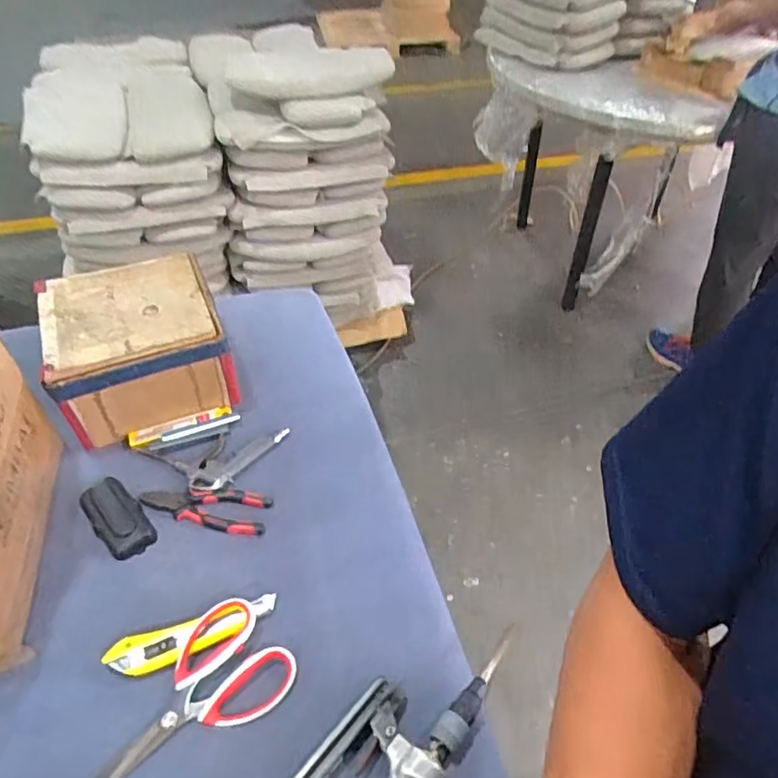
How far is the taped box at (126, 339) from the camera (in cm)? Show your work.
Edges: (41, 375), (220, 319)
True size across the view ≈ 25.9 cm
Size in pixels = sqrt((220 - 41)^2 + (375 - 319)^2) = 188 px
Focal length ≈ 580 px
Depth = focal length * true size / size in pixels = 580 * 25.9 / 188 = 79.9 cm
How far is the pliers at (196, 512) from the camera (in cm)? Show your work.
Edges: (138, 497), (264, 525)
True size across the view ≈ 15.5 cm
Size in pixels = sqrt((264 - 138)^2 + (525 - 497)^2) = 129 px
Depth = focal length * true size / size in pixels = 580 * 15.5 / 129 = 69.7 cm
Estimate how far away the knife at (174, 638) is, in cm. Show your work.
Edges: (100, 662), (274, 609)
True size across the view ≈ 18.2 cm
Size in pixels = sqrt((274 - 100)^2 + (662 - 609)^2) = 182 px
Depth = focal length * true size / size in pixels = 580 * 18.2 / 182 = 58.0 cm
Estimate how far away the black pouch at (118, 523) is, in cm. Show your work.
Edges: (94, 483), (141, 553)
True size across the view ≈ 9.8 cm
Size in pixels = sqrt((141 - 94)^2 + (553 - 483)^2) = 84 px
Depth = focal length * true size / size in pixels = 580 * 9.8 / 84 = 67.7 cm
